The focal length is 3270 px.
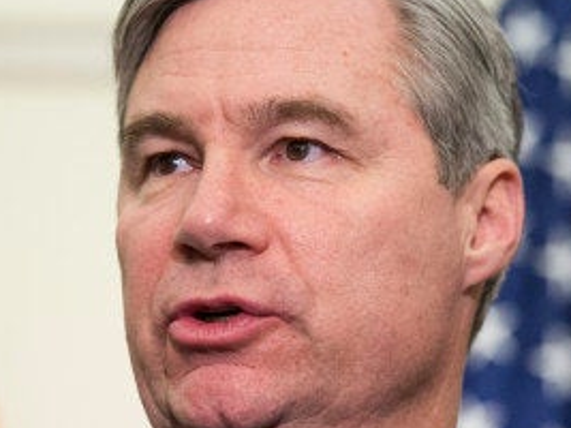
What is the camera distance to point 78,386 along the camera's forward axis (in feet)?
20.5

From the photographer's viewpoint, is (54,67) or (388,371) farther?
(54,67)

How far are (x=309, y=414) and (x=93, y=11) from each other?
3.72m

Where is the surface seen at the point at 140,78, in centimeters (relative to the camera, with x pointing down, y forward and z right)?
(-13, 313, -14)

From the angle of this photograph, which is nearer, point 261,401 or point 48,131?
point 261,401

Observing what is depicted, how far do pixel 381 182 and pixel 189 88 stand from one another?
0.20 metres

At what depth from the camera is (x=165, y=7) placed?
3.16 m

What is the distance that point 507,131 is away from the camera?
10.9 feet

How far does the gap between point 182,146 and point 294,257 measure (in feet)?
0.81

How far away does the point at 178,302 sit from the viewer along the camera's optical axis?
2801 millimetres

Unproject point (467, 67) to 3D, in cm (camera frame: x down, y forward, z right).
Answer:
(-14, 317, 18)

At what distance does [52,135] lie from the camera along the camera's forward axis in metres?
6.43

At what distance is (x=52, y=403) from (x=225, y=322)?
350 centimetres

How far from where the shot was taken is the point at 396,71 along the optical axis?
9.89 ft

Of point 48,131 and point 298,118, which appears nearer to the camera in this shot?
point 298,118

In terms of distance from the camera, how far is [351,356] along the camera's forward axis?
2837 mm

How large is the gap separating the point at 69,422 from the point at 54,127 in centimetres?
61

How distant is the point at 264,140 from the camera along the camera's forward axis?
2910mm

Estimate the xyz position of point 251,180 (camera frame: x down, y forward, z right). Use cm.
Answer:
(-3, 286, -3)

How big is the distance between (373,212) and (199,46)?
27 cm

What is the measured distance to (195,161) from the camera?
2.98 metres
